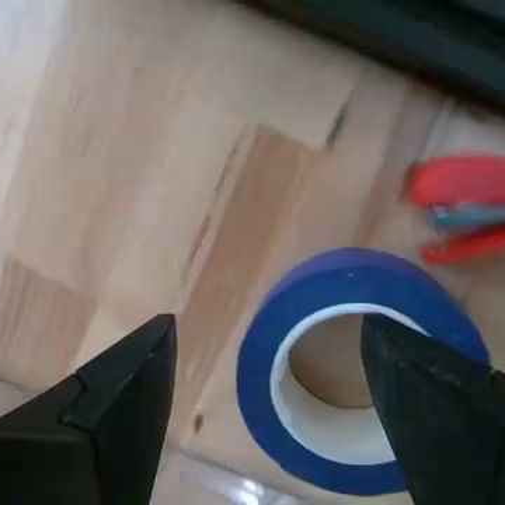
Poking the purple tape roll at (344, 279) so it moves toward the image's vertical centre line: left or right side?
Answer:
right
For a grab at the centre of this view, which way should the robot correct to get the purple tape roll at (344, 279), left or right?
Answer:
right
